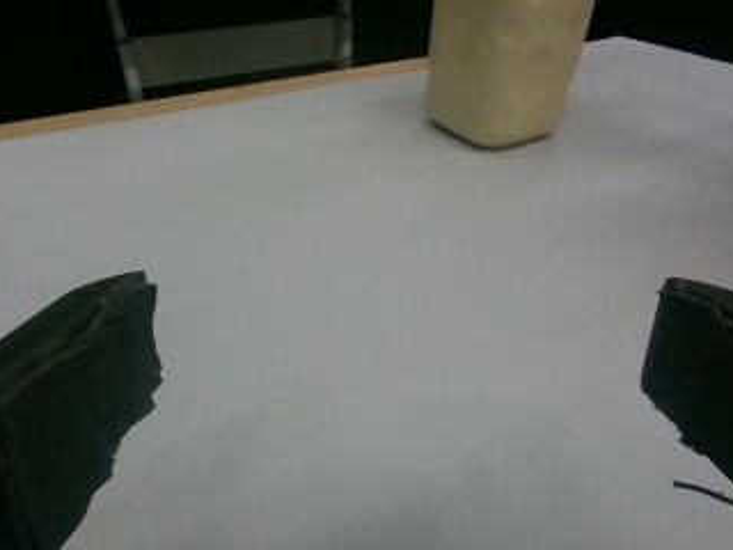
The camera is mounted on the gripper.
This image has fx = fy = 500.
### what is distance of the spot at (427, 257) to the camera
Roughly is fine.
The estimated depth of the spot at (427, 257) from the camera is 25 centimeters.

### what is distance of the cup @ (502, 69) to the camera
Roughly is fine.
The estimated depth of the cup @ (502, 69) from the camera is 31 centimeters.

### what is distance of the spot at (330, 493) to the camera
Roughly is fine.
The estimated depth of the spot at (330, 493) from the camera is 15 centimeters.

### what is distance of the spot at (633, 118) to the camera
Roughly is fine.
The estimated depth of the spot at (633, 118) from the camera is 41 centimeters.

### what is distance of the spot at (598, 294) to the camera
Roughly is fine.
The estimated depth of the spot at (598, 294) from the camera is 23 centimeters.

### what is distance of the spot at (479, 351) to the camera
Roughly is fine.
The estimated depth of the spot at (479, 351) from the camera is 20 centimeters.

